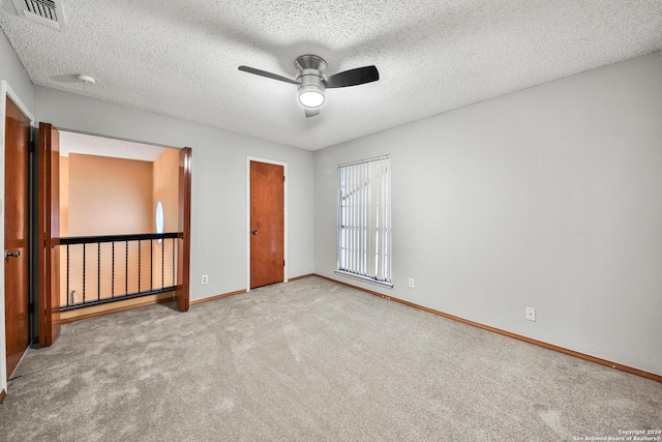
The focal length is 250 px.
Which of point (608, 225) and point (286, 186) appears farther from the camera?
point (286, 186)

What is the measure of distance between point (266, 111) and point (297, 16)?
1568 mm

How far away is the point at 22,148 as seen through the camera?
2.18 meters

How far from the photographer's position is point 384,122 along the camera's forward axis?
3.45 meters

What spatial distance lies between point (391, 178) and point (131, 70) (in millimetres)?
3106

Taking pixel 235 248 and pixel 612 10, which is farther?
pixel 235 248

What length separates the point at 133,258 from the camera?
5926 millimetres

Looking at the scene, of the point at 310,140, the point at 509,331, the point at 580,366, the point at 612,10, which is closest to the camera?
the point at 612,10

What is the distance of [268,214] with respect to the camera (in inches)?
173

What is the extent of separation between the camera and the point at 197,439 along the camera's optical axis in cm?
140

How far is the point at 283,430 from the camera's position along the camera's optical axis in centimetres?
147

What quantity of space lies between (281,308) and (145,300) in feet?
6.30

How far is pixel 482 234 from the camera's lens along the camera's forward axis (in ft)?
9.24

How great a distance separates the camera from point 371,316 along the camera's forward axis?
3104 mm

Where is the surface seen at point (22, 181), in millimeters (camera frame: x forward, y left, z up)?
(2201, 2701, 344)

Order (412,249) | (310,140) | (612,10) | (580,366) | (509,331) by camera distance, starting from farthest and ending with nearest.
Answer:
(310,140), (412,249), (509,331), (580,366), (612,10)

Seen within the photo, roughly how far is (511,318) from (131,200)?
7.52 m

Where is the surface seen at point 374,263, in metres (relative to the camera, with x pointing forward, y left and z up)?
(3.98, -0.70, -0.67)

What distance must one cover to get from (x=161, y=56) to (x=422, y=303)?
149 inches

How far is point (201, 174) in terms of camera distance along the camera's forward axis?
3.59 metres

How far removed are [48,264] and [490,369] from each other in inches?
159

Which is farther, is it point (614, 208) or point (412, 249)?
point (412, 249)

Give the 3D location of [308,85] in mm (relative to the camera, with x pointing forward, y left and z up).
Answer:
(2068, 183, 1114)
